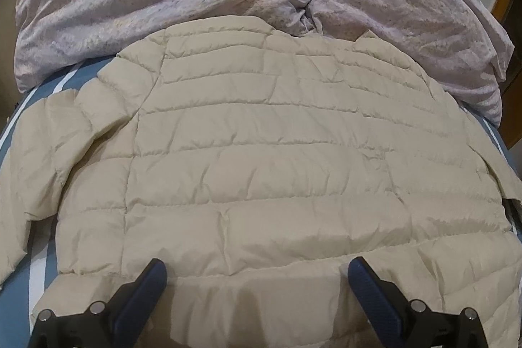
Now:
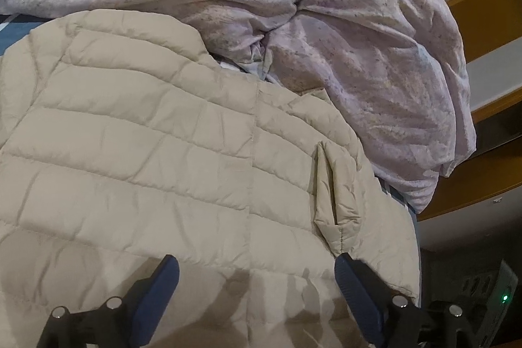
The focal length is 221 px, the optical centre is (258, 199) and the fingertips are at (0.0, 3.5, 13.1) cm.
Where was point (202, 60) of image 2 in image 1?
[276, 33]
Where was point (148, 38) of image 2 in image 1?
[228, 29]
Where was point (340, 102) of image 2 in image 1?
[386, 36]
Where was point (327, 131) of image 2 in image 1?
[389, 59]
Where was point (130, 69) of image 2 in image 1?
[230, 46]
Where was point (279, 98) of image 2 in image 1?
[342, 44]
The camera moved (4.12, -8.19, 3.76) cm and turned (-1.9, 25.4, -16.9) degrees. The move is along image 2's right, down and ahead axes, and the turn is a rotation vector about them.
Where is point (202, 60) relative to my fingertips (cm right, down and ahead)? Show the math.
Same point in image 1: (276, 33)
Lens distortion: too large to triangulate
Estimated depth ≈ 18.2 cm
Right of the camera ≈ -5.5 cm
Down from the camera ≈ -13.7 cm
From the fingertips = (right, down, depth) - fingertips = (-5.5, -13.7, 18.2) - (0.0, 3.5, 13.1) = (-5.5, -17.2, 5.1) cm
Would closing now pinch that exact spot? no
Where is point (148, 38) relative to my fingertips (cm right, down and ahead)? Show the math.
Same point in image 1: (228, 29)
Lens distortion: too large to triangulate
Estimated depth ≈ 14.3 cm
Right of the camera ≈ -10.0 cm
Down from the camera ≈ -14.7 cm
From the fingertips = (right, down, depth) - fingertips = (-10.0, -14.7, 14.3) - (0.0, 3.5, 13.1) = (-10.0, -18.2, 1.2) cm
Would closing now pinch that exact spot? no
